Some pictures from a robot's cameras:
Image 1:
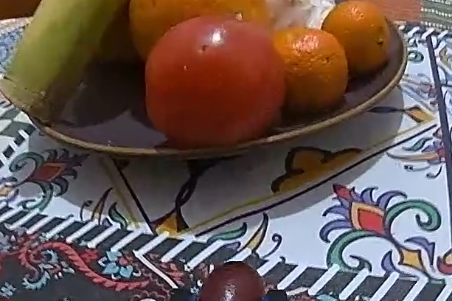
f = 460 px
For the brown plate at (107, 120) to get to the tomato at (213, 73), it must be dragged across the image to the right.
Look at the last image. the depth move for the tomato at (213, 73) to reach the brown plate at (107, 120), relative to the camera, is farther
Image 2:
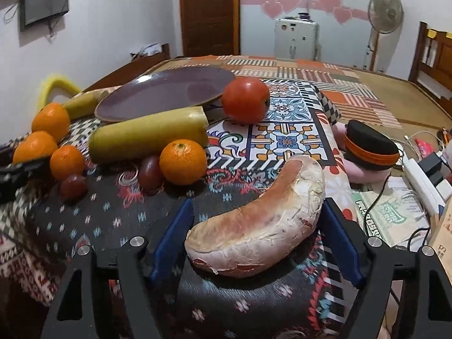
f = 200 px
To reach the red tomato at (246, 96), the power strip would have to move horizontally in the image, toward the left.
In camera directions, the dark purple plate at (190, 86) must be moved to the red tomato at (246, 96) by 8.4 centimeters right, 4.3 centimeters down and 8.9 centimeters back.
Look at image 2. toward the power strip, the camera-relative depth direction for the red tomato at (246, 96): farther
